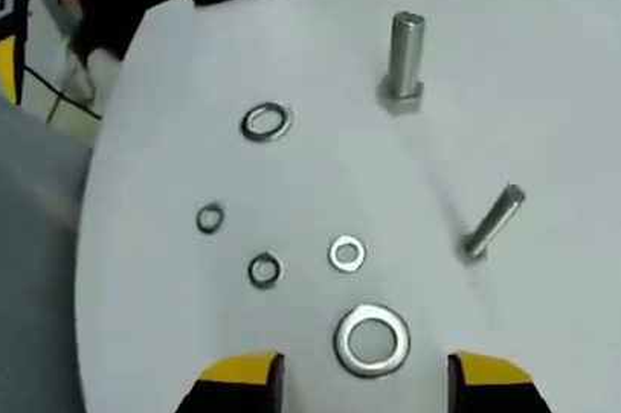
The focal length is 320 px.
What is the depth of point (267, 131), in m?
0.204
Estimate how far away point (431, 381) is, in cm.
13.5
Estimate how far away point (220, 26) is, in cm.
28.0
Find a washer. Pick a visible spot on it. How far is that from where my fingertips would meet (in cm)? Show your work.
Where the fingertips would meet: at (359, 364), depth ≈ 12.5 cm
Washer: at (371, 369), depth ≈ 13.9 cm
Forward = object depth − fingertip depth = 13.9 − 12.5 = 1.4 cm
Right of the fingertips ≈ 0.6 cm
Down from the fingertips ≈ 1.0 cm
Straight-line distance = √(forward² + right² + down²) = √(1.4² + 0.6² + 1.0²) = 1.8 cm
